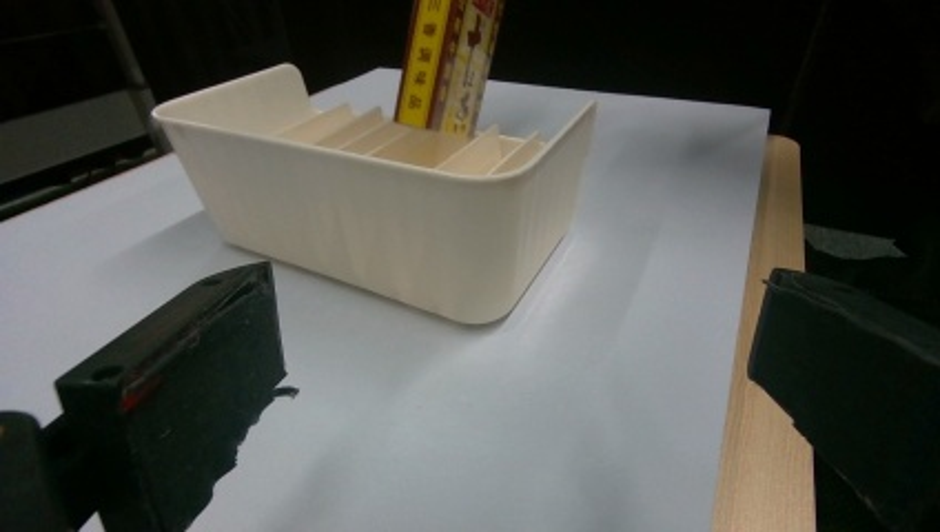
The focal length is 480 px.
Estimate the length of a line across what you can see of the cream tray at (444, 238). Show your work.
True size ≈ 22.9 cm
Edges: (187, 172), (570, 217)
Size in pixels = sqrt((570 - 187)^2 + (217 - 172)^2) = 386 px
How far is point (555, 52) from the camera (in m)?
0.804
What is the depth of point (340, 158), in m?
0.211
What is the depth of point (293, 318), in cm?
26.6
